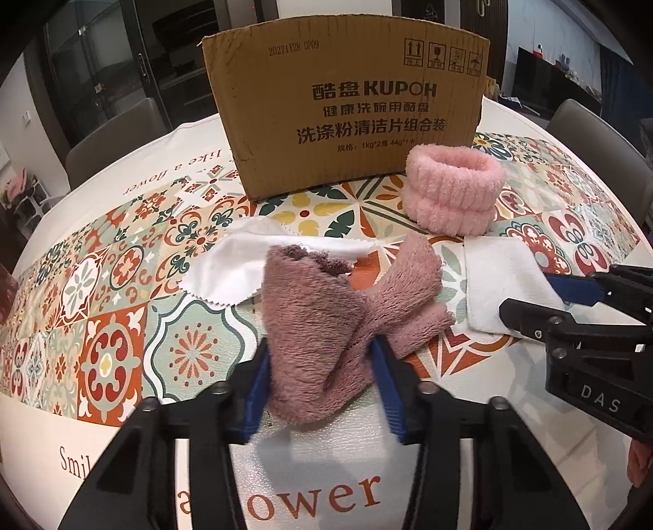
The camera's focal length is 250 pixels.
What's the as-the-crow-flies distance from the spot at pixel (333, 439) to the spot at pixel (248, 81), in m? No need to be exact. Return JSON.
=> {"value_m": 0.22}
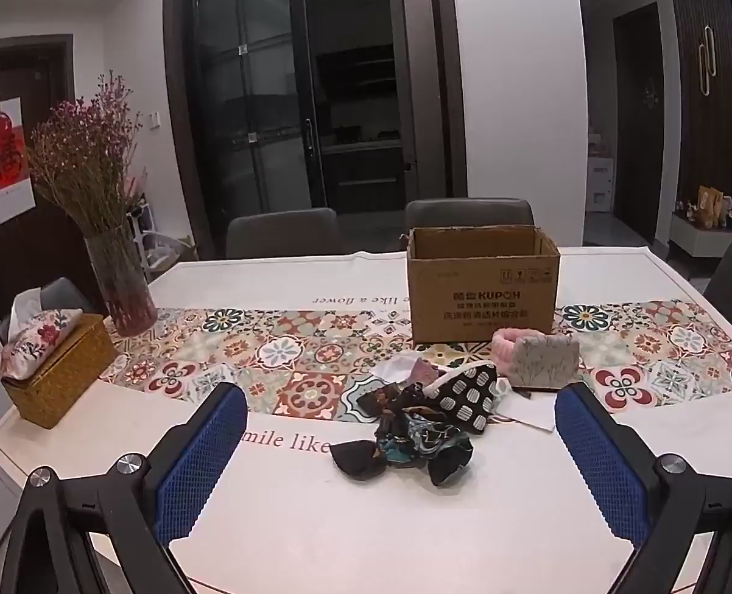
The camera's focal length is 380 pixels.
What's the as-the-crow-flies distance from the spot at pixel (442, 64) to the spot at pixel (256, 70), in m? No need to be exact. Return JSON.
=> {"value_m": 0.96}
